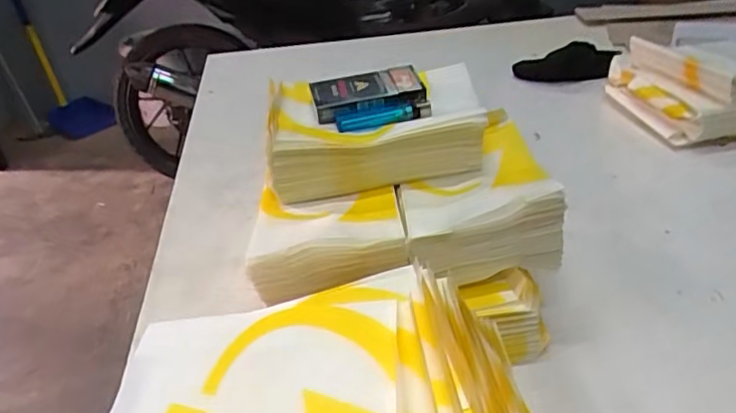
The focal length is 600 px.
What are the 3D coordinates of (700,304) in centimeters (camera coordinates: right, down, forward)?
(29.0, 8.5, 52.1)

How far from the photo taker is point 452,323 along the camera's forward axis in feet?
1.252

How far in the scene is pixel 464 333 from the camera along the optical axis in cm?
38.1

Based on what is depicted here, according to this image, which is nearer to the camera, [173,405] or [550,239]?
[173,405]

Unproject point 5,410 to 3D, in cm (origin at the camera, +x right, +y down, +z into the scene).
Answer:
(-85.2, 47.9, 140.3)

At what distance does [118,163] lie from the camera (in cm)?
255.2

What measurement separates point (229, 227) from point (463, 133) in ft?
0.998

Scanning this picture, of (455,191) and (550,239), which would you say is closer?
(550,239)

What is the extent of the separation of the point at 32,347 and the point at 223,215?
1.158 m

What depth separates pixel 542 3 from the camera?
2.154 metres

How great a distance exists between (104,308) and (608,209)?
1430mm

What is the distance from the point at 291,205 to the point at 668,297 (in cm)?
34.2

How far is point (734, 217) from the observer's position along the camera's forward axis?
626 mm

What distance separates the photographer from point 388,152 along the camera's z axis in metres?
0.496

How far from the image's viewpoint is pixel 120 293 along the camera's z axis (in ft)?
5.595

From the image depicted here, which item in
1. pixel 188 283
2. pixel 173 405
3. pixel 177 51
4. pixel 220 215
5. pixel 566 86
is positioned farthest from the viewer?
pixel 177 51

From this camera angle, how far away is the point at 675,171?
2.369 ft

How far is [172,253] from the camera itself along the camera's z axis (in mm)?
622

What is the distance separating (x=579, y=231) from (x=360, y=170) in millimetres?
254

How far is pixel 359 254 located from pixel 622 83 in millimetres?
646

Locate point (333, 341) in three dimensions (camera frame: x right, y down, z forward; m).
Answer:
(-0.022, 0.084, 0.372)

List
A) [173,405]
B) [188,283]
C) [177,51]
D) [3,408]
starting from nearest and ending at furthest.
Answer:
1. [173,405]
2. [188,283]
3. [3,408]
4. [177,51]
